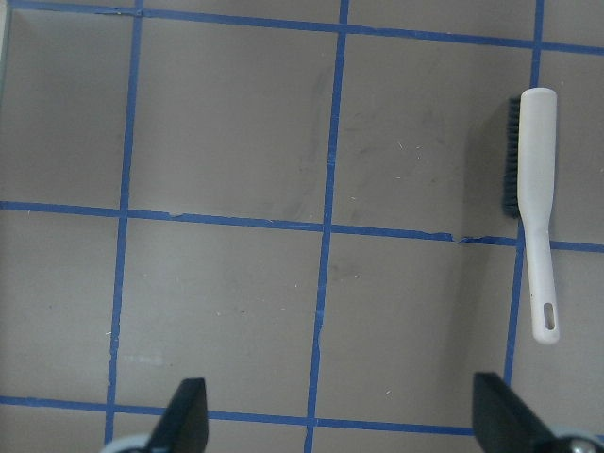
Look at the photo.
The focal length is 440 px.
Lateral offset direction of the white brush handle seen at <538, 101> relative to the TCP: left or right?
Right, no doubt.
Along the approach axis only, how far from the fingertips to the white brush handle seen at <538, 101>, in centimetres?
33.3 cm forward.
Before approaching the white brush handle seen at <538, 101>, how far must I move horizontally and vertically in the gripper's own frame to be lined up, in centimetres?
Shift 23.9 cm right and 16.1 cm up.
